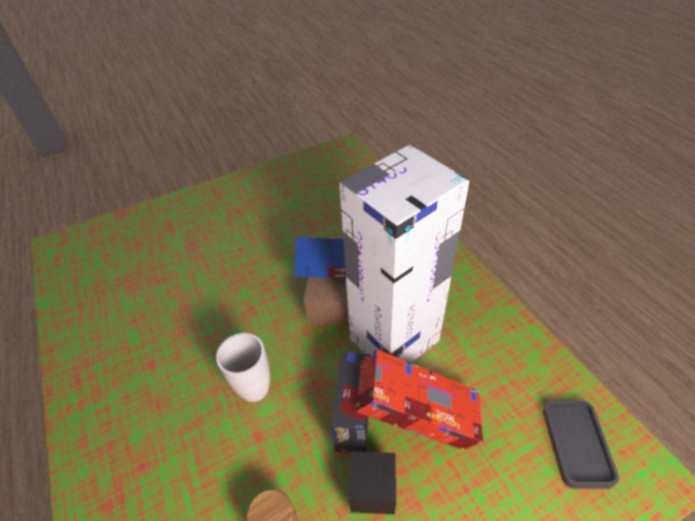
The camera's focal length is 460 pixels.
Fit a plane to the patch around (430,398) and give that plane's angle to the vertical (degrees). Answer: 58
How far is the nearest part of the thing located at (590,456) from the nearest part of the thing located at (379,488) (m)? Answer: 0.159
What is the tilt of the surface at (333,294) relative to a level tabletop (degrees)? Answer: 0
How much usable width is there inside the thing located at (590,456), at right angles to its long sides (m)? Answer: 0.043
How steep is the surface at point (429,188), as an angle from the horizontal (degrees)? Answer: 0
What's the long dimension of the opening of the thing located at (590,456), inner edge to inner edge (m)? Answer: 0.077
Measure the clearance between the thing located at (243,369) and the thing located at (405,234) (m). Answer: 0.100
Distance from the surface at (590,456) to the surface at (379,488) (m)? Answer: 0.215
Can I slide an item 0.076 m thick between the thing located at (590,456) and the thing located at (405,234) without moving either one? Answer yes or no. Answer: yes
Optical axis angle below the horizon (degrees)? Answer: 48
